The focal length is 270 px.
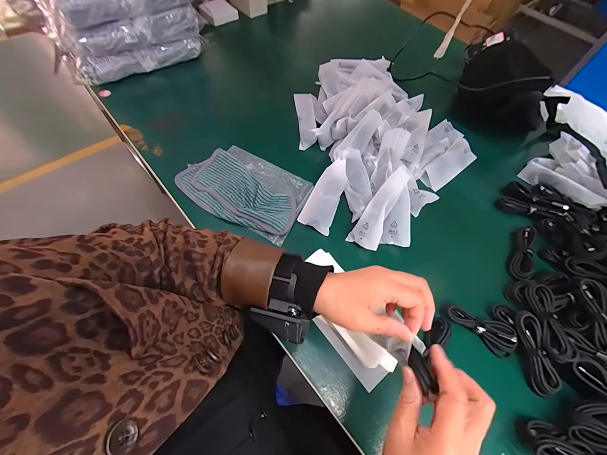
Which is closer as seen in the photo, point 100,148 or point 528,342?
point 528,342

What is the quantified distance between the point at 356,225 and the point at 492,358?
0.29m

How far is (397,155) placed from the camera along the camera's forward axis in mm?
517

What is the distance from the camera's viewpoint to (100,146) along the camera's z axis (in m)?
1.41

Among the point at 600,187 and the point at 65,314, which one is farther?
the point at 600,187

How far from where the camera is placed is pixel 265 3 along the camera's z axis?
844mm

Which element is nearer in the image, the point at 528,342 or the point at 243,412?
the point at 243,412

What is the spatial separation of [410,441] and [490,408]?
75 mm

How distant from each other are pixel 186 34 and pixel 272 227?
550 mm

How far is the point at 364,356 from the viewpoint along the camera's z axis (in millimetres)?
374

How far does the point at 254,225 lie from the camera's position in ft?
1.56

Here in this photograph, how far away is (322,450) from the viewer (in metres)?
0.42

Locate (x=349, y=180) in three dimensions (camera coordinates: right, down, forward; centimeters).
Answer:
(8.8, -9.2, 52.0)

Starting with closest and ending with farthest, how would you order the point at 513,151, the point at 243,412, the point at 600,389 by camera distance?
1. the point at 243,412
2. the point at 600,389
3. the point at 513,151

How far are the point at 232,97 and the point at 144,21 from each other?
0.34m

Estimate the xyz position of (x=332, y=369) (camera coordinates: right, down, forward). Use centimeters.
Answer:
(4.3, 20.8, 39.2)

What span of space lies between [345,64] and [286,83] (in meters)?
0.29

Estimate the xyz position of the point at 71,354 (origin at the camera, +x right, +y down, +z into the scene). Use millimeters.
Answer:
(-148, 81, 171)

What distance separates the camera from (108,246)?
25.5 cm

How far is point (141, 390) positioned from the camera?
0.18 m

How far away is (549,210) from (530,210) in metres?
0.04

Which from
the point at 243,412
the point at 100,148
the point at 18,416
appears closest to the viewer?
the point at 18,416

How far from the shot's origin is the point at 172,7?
587 millimetres
